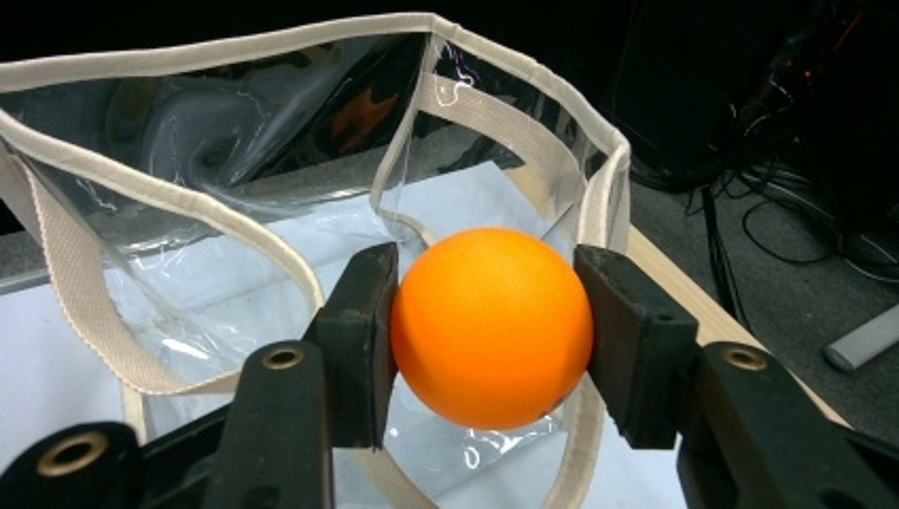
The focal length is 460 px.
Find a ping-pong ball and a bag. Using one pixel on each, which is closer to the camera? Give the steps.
Ping-pong ball: at (490, 317), depth ≈ 8.2 cm
Bag: at (213, 164), depth ≈ 26.6 cm
Comparison: 8.2 < 26.6
Closer to the camera: ping-pong ball
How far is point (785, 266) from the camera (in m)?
1.33
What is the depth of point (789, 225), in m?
1.45
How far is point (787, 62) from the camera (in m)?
1.43
